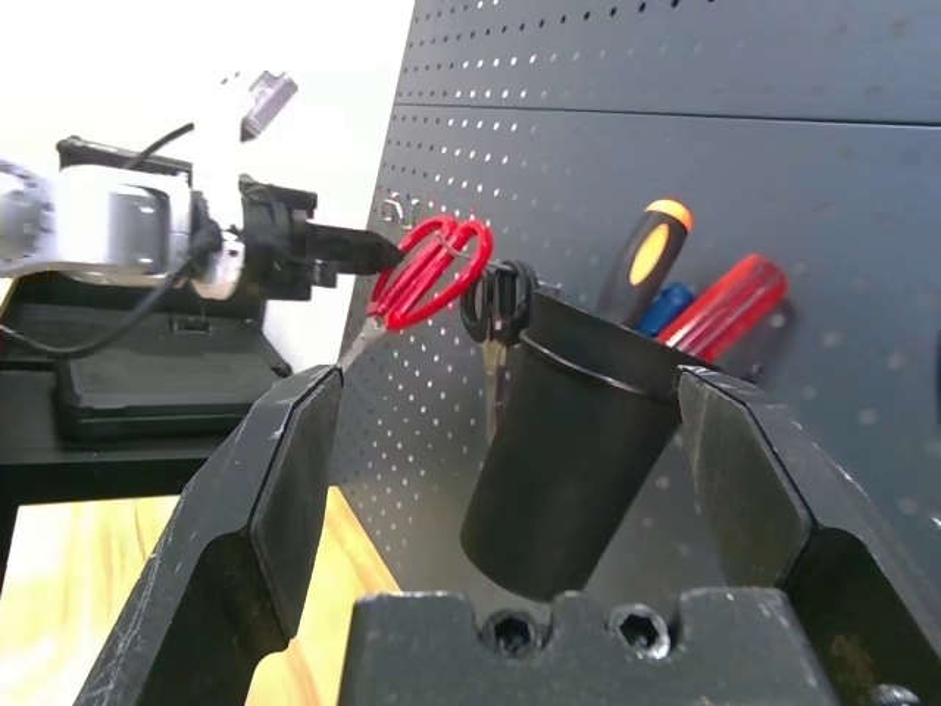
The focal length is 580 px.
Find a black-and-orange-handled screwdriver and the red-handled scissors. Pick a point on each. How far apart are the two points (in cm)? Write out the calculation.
Black-and-orange-handled screwdriver: at (644, 261), depth ≈ 26.1 cm
Red-handled scissors: at (393, 309), depth ≈ 36.5 cm
Gap across the image ≈ 12.6 cm
Depth gap = 36.5 − 26.1 = 10.4 cm
Total distance = √(gap across the image² + depth gap²) = √(12.6² + 10.4²) = 16.3 cm
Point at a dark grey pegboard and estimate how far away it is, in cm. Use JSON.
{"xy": [834, 199], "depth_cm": 24.6}
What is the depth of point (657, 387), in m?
0.222
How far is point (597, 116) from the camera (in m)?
0.369
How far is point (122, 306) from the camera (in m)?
1.239
